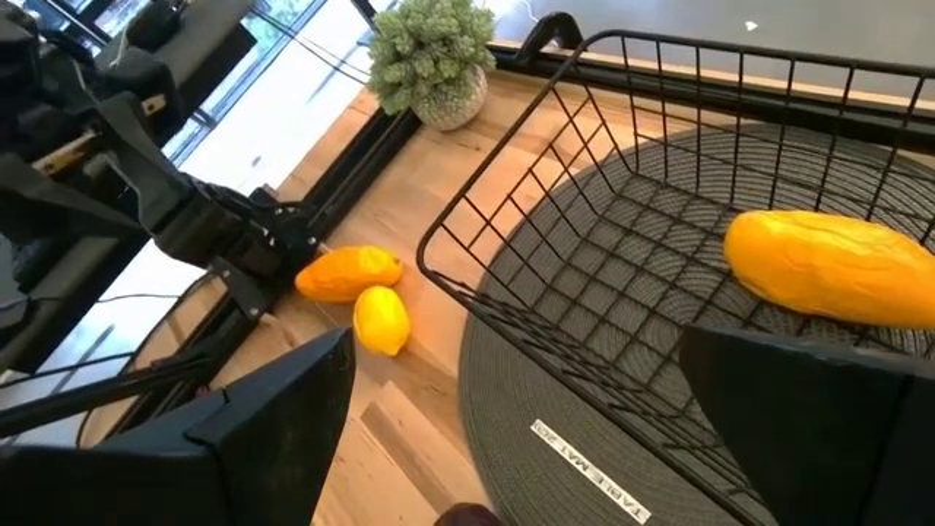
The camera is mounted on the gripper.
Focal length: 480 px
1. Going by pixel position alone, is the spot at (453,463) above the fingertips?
No.
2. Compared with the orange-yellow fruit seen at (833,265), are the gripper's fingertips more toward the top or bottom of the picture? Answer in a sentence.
The gripper's fingertips are nearer the bottom of the picture than the orange-yellow fruit seen at (833,265).
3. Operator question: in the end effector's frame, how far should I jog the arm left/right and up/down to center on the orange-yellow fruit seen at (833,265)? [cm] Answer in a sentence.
Aligning the claw with the orange-yellow fruit seen at (833,265) in the end effector's frame takes 18.9 cm right and 3.8 cm down.
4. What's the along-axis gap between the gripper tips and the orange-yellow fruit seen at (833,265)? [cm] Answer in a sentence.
The gripper's remaining advance to be level with the orange-yellow fruit seen at (833,265) is 15.2 cm.
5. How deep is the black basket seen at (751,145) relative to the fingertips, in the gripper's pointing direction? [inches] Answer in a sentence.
Counting only the direction the gripper points, the black basket seen at (751,145) is ahead of the jaw tips by 11.7 in.
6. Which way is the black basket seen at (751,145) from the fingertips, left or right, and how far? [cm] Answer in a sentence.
Centering the tool tip on the black basket seen at (751,145) calls for a sideways translation of 21.1 cm right.
